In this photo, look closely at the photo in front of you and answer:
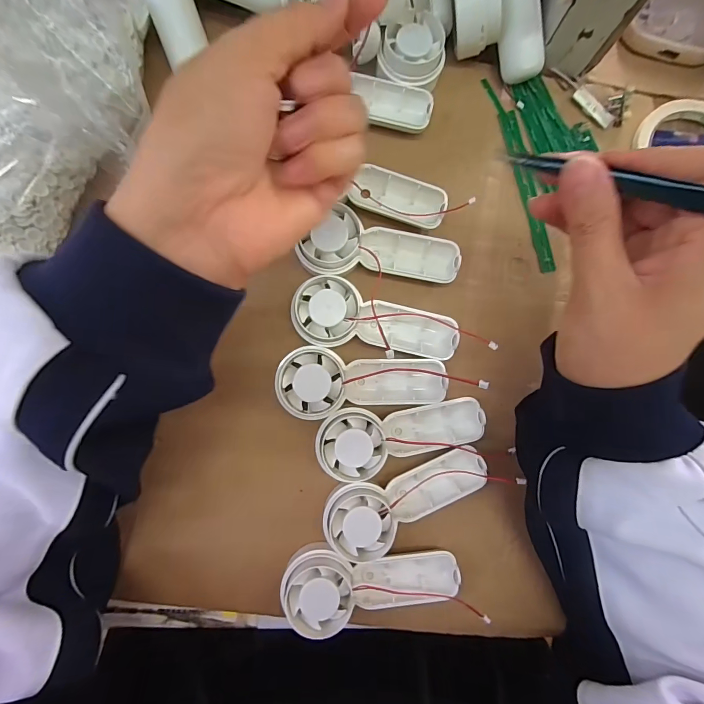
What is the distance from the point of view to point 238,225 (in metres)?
0.146

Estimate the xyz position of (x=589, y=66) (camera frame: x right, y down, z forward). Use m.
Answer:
(0.179, -0.215, 0.280)

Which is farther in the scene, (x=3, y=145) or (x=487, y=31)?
(x=487, y=31)

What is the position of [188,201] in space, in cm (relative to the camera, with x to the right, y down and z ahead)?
(-5.8, -5.4, 13.4)

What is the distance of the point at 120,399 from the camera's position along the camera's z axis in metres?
0.140

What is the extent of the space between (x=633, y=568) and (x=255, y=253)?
0.827 ft

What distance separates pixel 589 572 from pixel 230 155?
27.9 centimetres

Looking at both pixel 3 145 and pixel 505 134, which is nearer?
pixel 3 145

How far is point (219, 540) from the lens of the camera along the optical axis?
25.0 cm

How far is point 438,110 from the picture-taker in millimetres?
276

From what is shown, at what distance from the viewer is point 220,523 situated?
25.1cm

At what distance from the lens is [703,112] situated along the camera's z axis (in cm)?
28.7

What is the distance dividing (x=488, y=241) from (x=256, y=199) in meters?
0.186

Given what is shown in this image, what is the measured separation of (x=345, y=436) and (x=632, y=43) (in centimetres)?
37.4

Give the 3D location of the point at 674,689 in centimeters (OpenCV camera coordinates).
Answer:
(16.6, 17.3, 18.9)

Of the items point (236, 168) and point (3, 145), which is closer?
point (236, 168)

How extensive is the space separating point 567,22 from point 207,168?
10.82 inches

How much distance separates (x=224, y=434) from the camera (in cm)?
25.5

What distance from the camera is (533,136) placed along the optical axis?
27.9 centimetres

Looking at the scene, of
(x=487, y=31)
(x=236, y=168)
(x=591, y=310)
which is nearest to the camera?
(x=236, y=168)

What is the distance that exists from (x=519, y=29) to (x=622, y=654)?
0.402m

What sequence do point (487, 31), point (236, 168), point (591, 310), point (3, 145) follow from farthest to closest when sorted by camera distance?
point (487, 31), point (3, 145), point (591, 310), point (236, 168)

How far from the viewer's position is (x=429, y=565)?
10.11 inches
